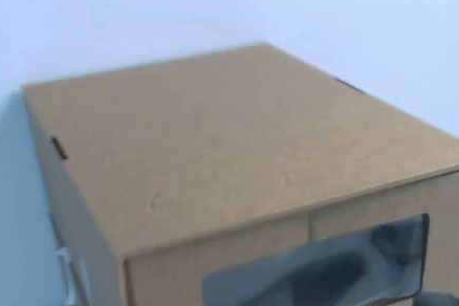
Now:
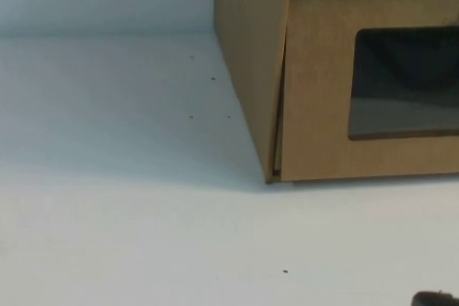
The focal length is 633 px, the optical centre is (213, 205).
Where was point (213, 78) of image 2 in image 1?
out of view
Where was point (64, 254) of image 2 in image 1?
out of view
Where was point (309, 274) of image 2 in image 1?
out of view
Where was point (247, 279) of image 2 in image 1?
out of view
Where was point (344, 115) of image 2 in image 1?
out of view
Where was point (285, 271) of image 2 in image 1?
out of view
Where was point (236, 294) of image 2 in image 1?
out of view
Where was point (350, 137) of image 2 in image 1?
out of view
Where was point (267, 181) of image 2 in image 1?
out of view
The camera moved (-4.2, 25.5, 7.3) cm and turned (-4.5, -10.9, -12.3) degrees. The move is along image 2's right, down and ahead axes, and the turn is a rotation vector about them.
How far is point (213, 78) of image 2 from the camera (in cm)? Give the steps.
Same point in image 1: out of view, so can't triangulate
Depth ≈ 64.8 cm
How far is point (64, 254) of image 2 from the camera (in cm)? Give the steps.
Same point in image 1: out of view, so can't triangulate
Depth ≈ 41.5 cm
